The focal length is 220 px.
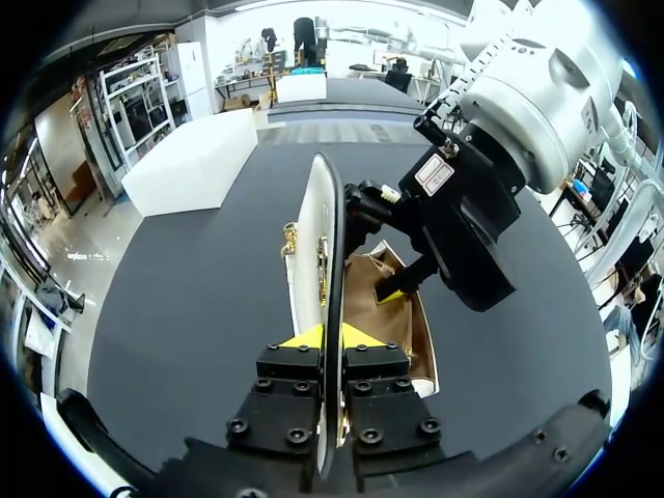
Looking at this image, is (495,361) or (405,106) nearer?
(495,361)

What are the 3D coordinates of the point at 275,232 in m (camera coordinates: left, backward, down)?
(0.112, -0.427, -0.029)

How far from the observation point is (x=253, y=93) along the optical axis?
14.678ft

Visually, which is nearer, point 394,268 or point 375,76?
point 394,268

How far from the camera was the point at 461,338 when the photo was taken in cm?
28.1

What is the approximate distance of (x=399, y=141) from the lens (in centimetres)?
73.1

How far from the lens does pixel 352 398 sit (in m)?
0.064

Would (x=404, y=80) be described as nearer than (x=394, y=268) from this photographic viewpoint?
No

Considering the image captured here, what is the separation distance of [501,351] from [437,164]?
1.112ft

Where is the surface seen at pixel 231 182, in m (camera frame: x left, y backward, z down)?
(0.276, -0.544, -0.181)

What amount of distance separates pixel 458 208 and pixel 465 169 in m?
0.027

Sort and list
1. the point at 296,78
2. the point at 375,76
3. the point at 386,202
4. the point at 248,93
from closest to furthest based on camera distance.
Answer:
the point at 386,202, the point at 296,78, the point at 375,76, the point at 248,93

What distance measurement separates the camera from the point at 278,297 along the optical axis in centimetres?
33.7

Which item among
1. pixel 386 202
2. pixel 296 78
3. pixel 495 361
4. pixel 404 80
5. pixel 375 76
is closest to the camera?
pixel 386 202

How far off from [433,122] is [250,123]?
72.5 cm

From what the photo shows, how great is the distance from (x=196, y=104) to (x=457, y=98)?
16.971 feet

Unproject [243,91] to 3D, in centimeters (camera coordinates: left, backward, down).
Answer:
(232.6, -436.9, -409.6)

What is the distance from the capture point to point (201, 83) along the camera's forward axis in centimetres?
319.3

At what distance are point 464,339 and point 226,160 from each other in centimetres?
65.5

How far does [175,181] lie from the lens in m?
0.414

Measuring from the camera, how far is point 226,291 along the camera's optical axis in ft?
1.120

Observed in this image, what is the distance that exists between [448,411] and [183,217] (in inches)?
26.70

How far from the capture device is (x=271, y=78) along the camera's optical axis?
395.4 cm
